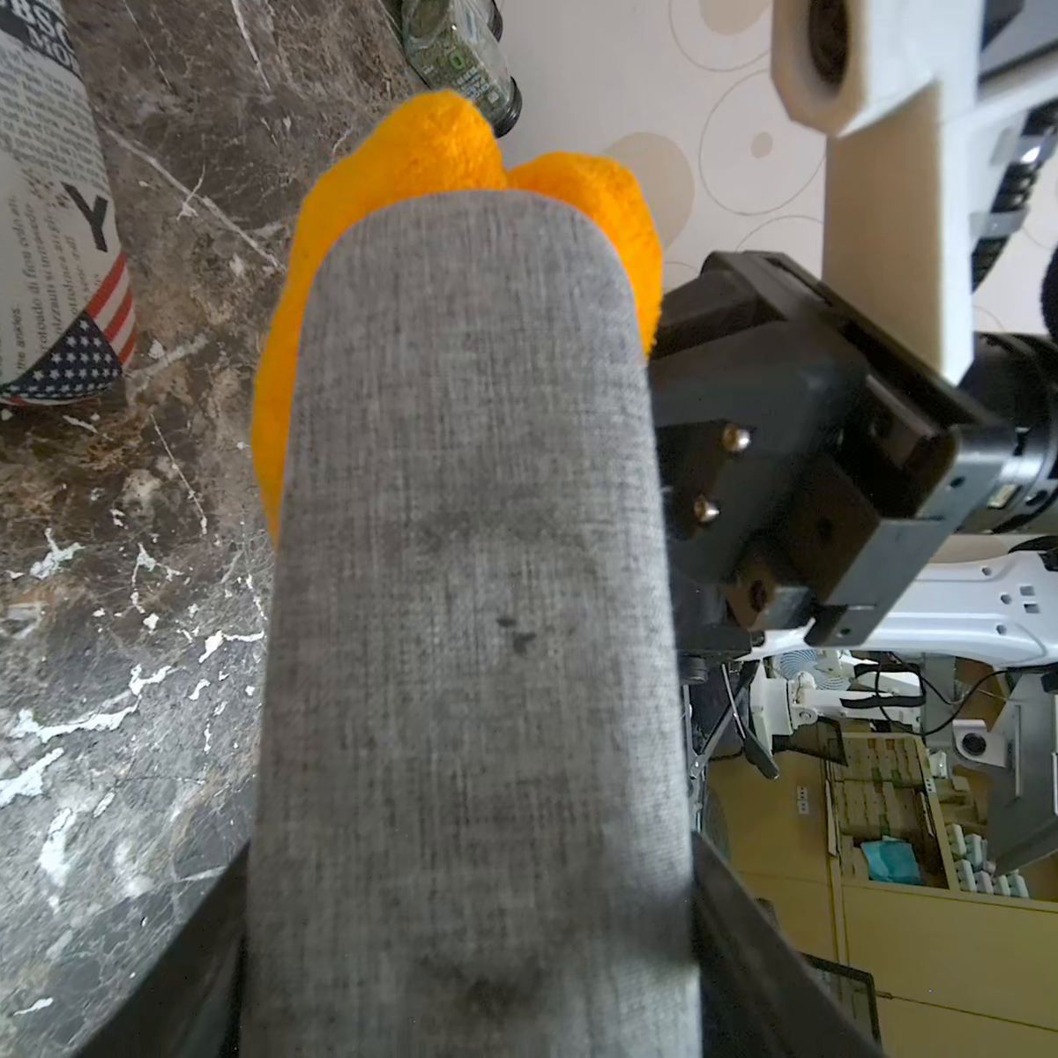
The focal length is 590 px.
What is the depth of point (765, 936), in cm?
7.0
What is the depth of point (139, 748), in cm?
20.0
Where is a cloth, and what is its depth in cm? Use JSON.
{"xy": [470, 912], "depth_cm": 7.0}
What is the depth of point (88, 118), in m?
0.18
